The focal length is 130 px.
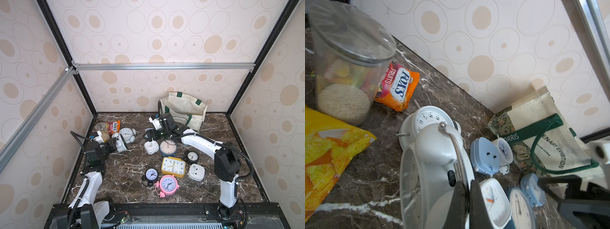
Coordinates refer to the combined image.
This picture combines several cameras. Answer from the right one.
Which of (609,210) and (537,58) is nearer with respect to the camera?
(609,210)

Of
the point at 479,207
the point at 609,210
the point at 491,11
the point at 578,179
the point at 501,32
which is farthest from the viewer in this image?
the point at 501,32

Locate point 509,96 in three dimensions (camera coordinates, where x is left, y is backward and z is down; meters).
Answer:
(-0.243, -0.578, -0.080)

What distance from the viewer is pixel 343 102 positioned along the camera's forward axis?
186 millimetres

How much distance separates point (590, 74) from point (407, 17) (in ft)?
2.273

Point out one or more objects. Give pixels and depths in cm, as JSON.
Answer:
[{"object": "bell clock", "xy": [430, 117], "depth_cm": 29.0}]

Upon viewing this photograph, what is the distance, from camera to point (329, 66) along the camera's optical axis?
138 millimetres

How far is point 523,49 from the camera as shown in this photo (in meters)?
0.433

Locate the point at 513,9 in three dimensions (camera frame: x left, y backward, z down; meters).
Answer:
(-0.164, -0.360, -0.285)

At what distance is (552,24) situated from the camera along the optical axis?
37.4 centimetres

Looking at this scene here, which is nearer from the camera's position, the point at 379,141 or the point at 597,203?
the point at 597,203

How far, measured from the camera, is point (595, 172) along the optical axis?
381 mm

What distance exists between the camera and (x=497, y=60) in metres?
0.471

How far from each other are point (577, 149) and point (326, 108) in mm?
571

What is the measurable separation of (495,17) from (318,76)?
42.3 cm

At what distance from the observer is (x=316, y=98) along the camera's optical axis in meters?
0.185

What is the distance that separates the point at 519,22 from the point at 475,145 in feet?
1.238

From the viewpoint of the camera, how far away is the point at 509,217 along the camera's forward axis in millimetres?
293
